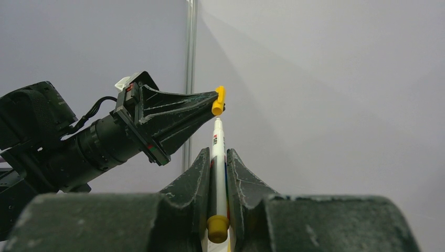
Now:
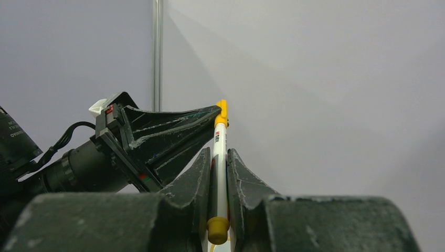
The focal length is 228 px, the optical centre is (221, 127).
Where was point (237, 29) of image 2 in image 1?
[267, 29]
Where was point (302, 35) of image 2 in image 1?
[332, 33]
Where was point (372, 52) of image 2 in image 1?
[411, 49]
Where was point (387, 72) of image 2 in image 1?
[429, 69]
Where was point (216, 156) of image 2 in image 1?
moved
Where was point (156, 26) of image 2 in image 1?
[189, 29]
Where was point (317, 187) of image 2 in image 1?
[345, 190]
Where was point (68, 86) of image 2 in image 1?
[111, 85]
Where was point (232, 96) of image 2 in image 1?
[260, 95]
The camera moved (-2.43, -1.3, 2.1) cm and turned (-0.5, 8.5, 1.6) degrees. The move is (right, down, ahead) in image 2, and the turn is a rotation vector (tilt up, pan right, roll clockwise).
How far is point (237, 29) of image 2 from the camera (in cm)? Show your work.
In image 1: (267, 29)
Lens distortion: small
Corrected for the turn = (267, 29) rotated by (0.5, -8.5, -1.6) degrees = (230, 28)
Parallax in x = 230 - 237 = -7 px, too small to triangulate
Depth by eye ≈ 78.9 cm
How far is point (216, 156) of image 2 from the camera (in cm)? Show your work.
In image 1: it moved, so can't triangulate
Depth by eye ≈ 14.1 cm
